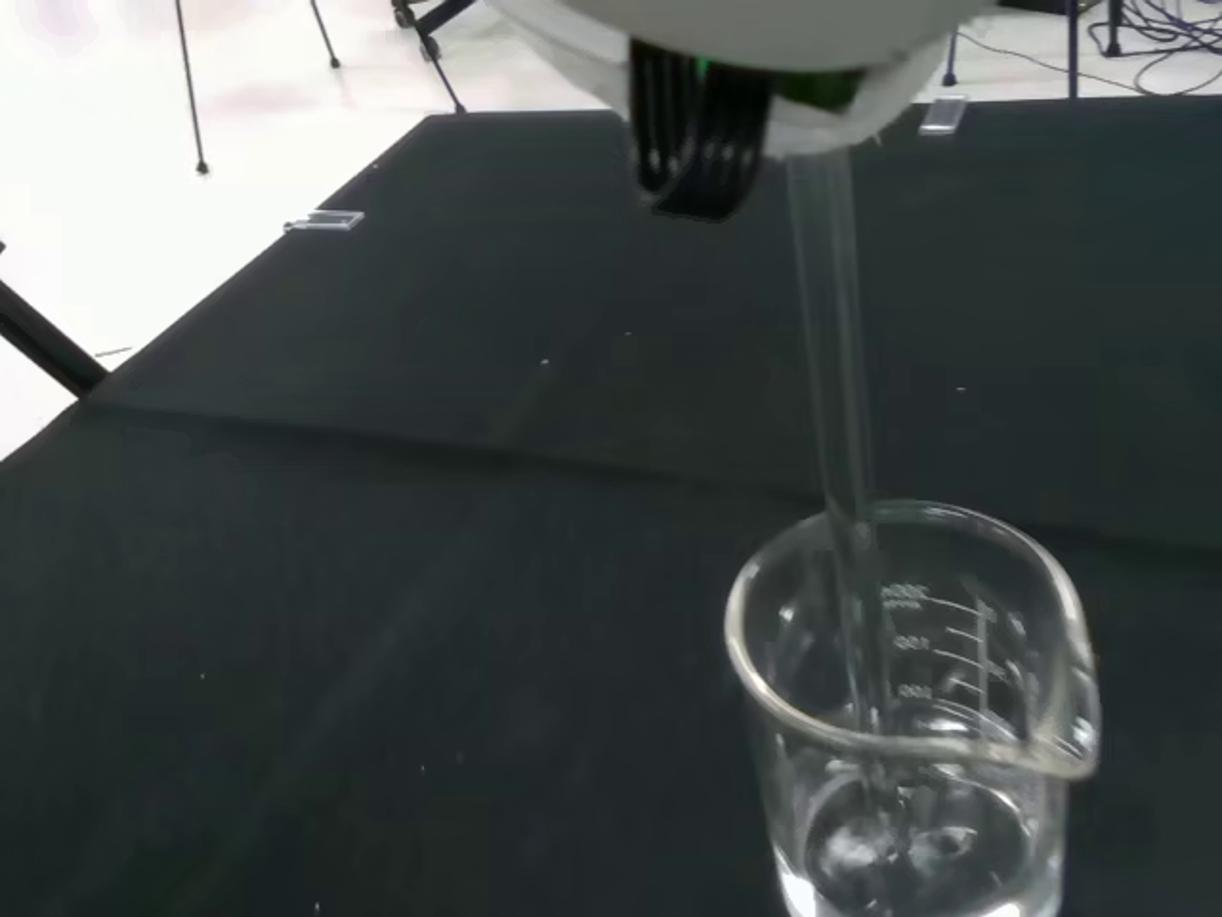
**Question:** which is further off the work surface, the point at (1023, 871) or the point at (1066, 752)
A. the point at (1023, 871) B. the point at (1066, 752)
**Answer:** B.

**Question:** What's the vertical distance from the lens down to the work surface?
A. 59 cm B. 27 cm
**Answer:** B.

